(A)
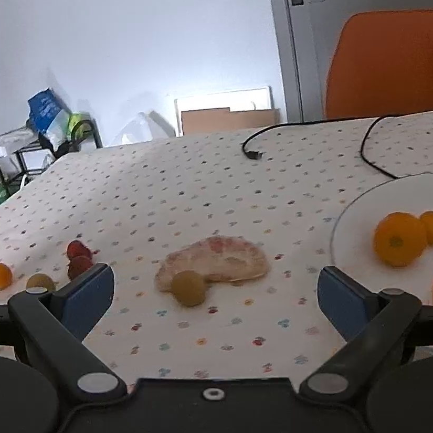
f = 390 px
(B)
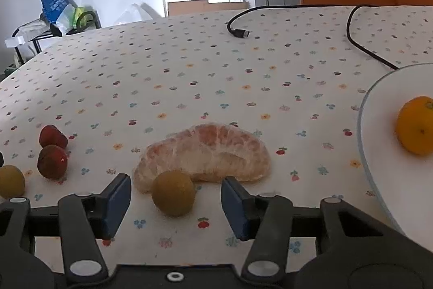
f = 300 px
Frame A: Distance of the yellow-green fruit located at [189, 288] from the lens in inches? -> 10.7 inches.
